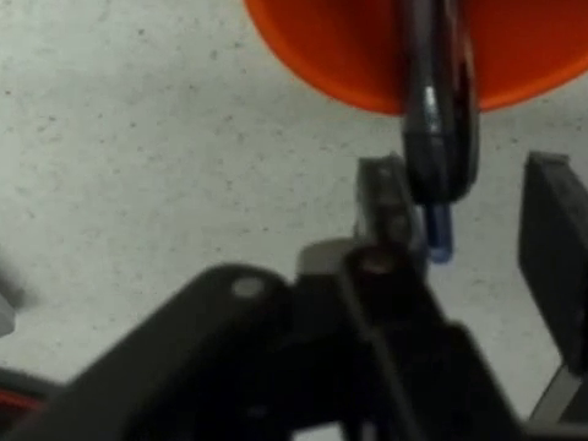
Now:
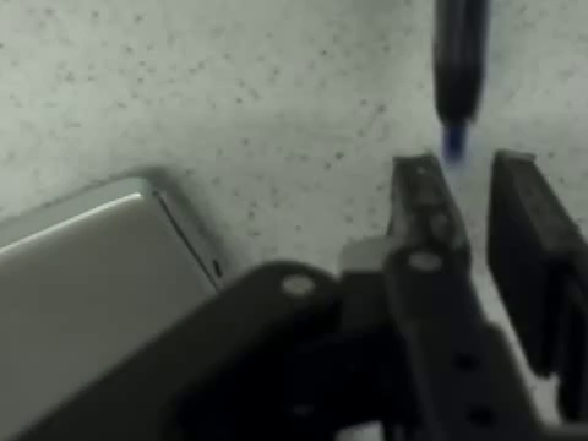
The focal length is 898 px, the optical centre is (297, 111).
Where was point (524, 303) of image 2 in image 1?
on the gripper
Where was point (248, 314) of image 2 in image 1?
on the gripper
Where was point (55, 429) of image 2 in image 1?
on the gripper
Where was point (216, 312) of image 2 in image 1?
on the gripper
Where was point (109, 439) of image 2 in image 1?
on the gripper
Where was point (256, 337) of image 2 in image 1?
on the gripper
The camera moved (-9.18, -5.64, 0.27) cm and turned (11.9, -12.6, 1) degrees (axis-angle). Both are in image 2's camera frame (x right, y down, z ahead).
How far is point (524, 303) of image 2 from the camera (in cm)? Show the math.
In image 1: it moves with the camera, so can't triangulate
Depth by eye ≈ 14.9 cm
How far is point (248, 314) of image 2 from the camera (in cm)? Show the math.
In image 1: it moves with the camera, so can't triangulate
Depth by eye ≈ 11.4 cm
